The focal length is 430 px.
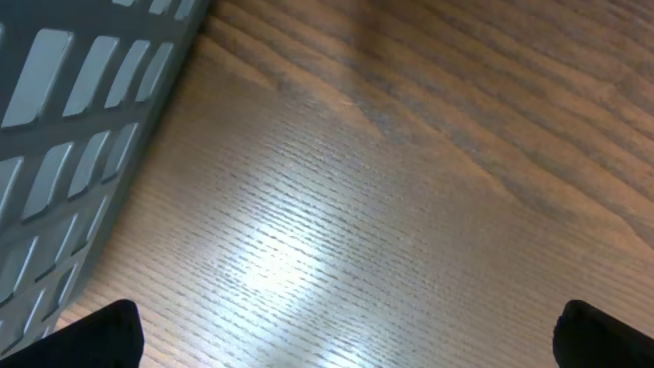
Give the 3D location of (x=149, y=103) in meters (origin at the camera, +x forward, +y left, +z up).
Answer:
(0.186, 0.075, 0.034)

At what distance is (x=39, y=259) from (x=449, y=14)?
0.201 meters

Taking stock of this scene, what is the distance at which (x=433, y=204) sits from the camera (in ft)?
0.728

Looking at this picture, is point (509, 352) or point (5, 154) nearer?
point (5, 154)

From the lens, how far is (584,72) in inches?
7.85

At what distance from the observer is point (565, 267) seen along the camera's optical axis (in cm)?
22.0

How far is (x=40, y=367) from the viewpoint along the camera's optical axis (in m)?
0.069

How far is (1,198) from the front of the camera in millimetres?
119

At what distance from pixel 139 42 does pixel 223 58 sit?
0.077 metres

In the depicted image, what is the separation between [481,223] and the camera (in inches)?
8.69

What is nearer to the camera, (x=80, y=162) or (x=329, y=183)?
(x=80, y=162)

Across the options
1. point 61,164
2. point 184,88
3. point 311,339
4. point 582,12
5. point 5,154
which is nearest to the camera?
point 5,154

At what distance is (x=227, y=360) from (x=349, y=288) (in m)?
0.086

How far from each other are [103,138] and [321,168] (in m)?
0.103

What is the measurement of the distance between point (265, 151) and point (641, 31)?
19.0 centimetres

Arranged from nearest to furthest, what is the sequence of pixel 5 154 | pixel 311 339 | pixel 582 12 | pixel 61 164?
1. pixel 5 154
2. pixel 61 164
3. pixel 582 12
4. pixel 311 339

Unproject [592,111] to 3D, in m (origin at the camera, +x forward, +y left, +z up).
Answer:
(0.202, -0.129, 0.035)

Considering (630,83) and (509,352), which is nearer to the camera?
(630,83)

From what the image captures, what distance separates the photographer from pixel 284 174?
229 mm

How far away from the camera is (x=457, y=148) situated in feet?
0.704

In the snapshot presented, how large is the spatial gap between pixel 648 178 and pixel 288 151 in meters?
0.180

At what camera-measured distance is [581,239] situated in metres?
0.216

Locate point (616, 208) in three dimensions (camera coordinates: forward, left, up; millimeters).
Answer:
(210, -146, -12)
